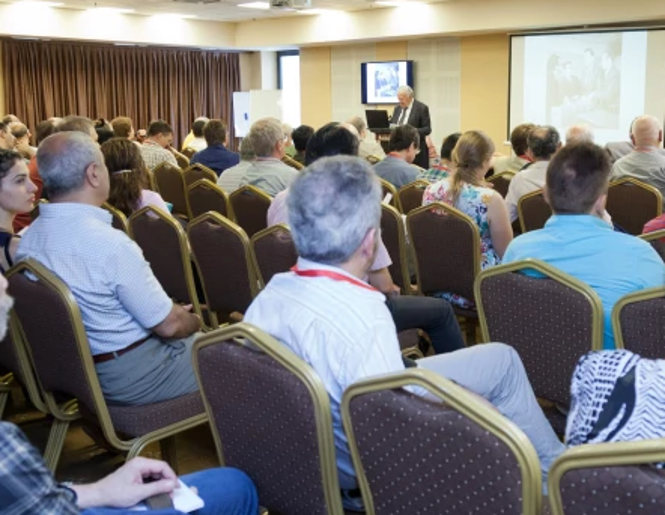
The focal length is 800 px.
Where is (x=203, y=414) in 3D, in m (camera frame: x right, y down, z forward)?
(-0.40, 0.50, 2.58)

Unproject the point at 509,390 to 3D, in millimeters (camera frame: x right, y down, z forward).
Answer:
(482, 363, 2141)

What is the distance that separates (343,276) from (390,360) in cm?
27

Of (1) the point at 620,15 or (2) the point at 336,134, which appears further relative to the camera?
(1) the point at 620,15

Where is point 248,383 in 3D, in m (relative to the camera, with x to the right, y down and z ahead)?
(-0.17, 0.26, 1.68)

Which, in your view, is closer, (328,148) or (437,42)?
(328,148)

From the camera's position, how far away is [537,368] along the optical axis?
245cm

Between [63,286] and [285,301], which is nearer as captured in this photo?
[285,301]

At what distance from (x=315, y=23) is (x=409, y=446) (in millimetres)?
14674

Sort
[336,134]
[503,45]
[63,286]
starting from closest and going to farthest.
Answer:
1. [63,286]
2. [336,134]
3. [503,45]

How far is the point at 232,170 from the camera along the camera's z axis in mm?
5906

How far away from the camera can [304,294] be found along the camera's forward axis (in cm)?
185

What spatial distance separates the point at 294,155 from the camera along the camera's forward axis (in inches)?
340

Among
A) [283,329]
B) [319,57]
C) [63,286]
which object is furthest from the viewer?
[319,57]

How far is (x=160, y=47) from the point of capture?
17.5 m

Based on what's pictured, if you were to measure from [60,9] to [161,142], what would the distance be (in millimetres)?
7088

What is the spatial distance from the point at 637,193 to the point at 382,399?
4.13 meters

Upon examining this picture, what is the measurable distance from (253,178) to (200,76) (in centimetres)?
1342

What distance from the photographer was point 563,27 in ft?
39.5

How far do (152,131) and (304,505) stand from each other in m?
7.43

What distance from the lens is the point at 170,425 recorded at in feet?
8.35

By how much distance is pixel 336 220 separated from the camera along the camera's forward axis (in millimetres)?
1966

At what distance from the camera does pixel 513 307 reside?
2439 mm
